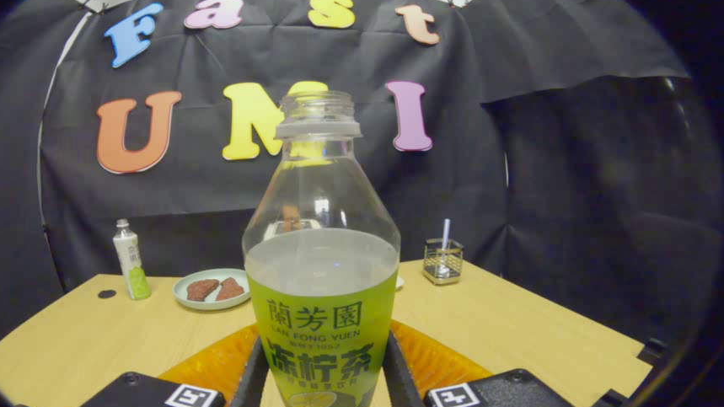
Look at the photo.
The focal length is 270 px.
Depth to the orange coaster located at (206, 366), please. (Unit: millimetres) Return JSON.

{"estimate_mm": 77}

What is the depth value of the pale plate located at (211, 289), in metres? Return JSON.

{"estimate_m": 0.512}

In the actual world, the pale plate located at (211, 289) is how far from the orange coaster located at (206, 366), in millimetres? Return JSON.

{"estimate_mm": 532}

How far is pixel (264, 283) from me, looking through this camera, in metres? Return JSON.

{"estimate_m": 0.085}

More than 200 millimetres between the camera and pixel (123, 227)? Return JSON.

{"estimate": true}

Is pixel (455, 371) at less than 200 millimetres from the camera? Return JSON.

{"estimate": true}

